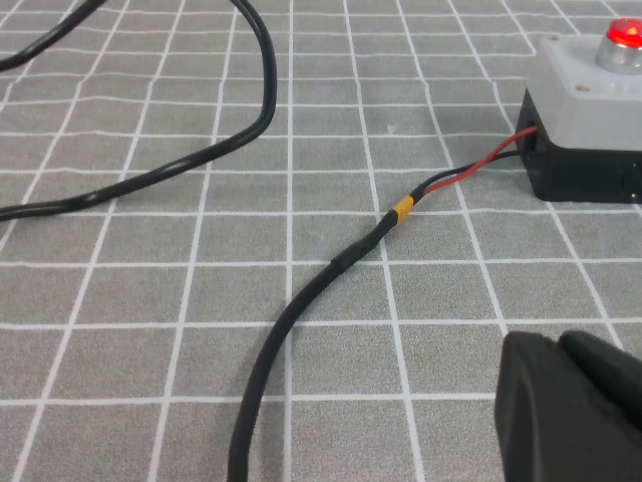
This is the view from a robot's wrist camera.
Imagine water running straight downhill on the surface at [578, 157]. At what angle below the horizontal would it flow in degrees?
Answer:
89
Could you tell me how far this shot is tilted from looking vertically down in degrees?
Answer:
48
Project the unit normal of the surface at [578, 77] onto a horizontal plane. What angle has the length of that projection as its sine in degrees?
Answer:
5
